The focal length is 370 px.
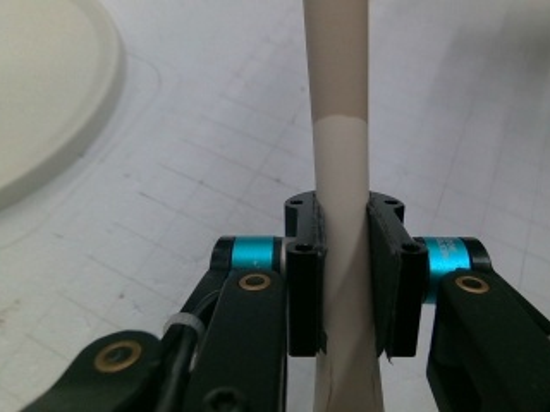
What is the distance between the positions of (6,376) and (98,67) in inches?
6.54

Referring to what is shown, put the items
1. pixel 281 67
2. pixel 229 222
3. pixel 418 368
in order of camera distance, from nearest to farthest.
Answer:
1. pixel 418 368
2. pixel 229 222
3. pixel 281 67

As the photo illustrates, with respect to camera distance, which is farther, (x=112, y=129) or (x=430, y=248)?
(x=112, y=129)

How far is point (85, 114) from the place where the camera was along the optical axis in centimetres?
21.1

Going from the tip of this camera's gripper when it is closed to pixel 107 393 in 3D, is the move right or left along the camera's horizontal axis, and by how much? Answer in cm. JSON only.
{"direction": "left", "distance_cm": 4.2}

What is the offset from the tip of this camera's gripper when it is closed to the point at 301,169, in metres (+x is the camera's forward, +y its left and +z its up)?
(0.092, 0.004, 0.028)

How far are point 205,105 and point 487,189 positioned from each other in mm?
169

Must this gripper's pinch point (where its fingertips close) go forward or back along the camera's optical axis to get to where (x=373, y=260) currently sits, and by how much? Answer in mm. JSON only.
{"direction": "back", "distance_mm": 23}

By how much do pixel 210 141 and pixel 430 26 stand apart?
0.18 metres

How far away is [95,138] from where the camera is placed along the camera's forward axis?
21.6cm

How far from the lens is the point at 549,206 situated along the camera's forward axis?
0.19m

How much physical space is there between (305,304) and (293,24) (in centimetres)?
23.9

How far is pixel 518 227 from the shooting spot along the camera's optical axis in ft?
0.61

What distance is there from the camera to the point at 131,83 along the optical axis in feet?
0.78

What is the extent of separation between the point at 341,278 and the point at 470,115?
0.602 ft

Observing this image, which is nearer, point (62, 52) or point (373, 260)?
point (373, 260)

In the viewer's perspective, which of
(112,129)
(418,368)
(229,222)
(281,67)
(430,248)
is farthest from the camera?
(281,67)

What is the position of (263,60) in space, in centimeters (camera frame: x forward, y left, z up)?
(24.5, 0.7, 9.5)

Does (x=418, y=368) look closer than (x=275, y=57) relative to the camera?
Yes

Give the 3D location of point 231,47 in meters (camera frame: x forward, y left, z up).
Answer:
(0.252, 0.029, 0.106)

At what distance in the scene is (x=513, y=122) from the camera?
21.9cm

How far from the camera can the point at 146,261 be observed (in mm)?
182

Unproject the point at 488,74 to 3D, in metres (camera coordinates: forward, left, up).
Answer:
(0.238, -0.144, 0.088)

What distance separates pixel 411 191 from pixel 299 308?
14.2 centimetres

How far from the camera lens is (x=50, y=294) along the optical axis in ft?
0.58

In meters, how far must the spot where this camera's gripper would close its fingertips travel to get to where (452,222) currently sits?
0.11

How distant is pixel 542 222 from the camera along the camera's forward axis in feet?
0.61
